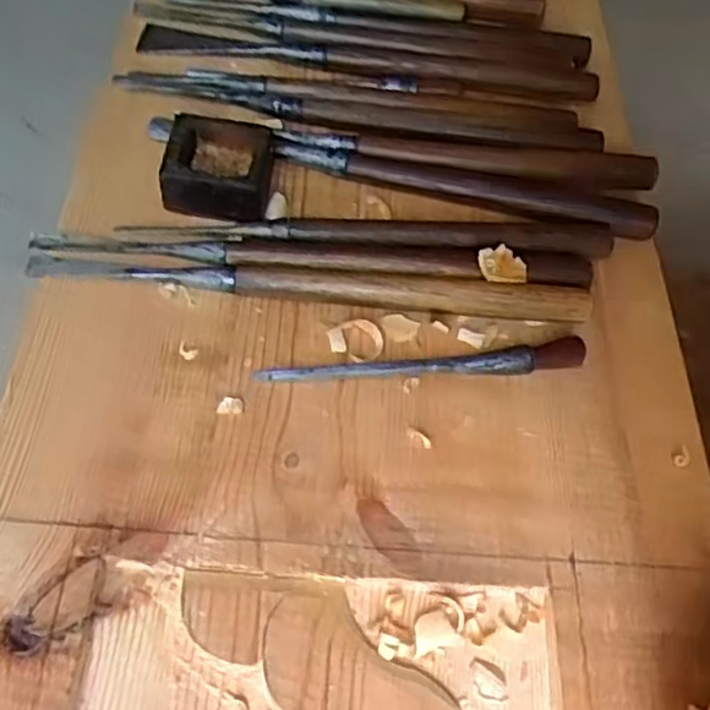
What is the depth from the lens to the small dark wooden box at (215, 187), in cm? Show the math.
Edges: (159, 168), (273, 167)
Actual span parallel to the image plane: about 5.6 cm
Span in pixels = sqrt((273 - 159)^2 + (168 - 167)^2) = 114 px
Focal length: about 750 px
Depth = focal length * actual span / span in pixels = 750 * 5.6 / 114 = 36.8 cm
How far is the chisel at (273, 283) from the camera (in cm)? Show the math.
Edges: (27, 262), (589, 308)
Actual span parallel to the image plane: about 25.7 cm
Span in pixels = sqrt((589 - 27)^2 + (308 - 262)^2) = 564 px
Depth = focal length * actual span / span in pixels = 750 * 25.7 / 564 = 34.2 cm
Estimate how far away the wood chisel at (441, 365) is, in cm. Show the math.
Edges: (264, 381), (585, 346)
Actual span parallel to the image plane: about 14.2 cm
Span in pixels = sqrt((585 - 264)^2 + (381 - 346)^2) = 323 px
Depth = focal length * actual span / span in pixels = 750 * 14.2 / 323 = 33.0 cm
